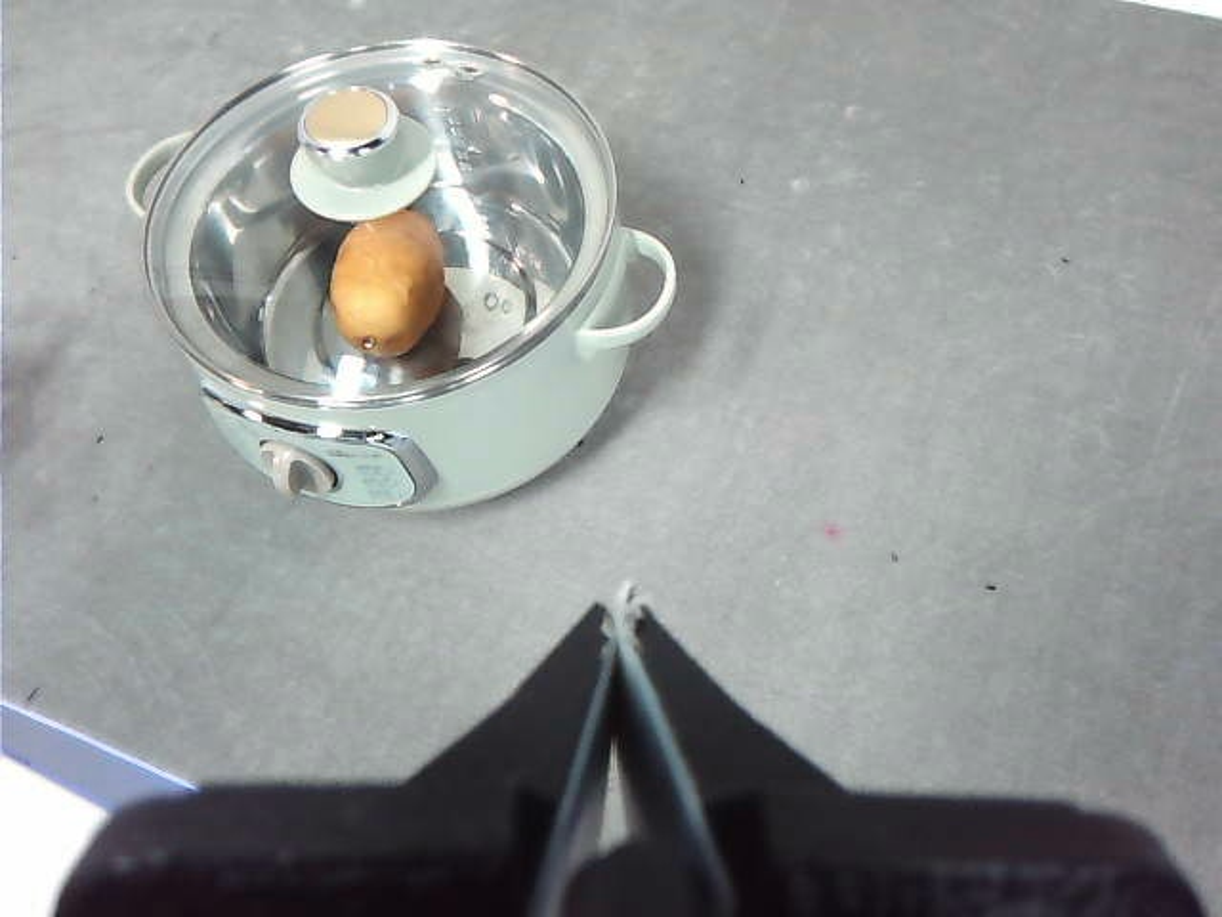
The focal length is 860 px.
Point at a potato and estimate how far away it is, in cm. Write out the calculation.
Location: (386, 285)
Edge pixels: (329, 297), (445, 274)
Size in the image = √((445 - 329)² + (297 - 274)²) = 118 px
True size ≈ 6.4 cm
Depth = focal length · true size / size in the image = 860 · 6.4 / 118 = 46.6 cm
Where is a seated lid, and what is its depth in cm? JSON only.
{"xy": [352, 169], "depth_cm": 41.2}
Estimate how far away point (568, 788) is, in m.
0.081
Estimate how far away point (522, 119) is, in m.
0.471
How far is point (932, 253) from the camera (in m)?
0.584
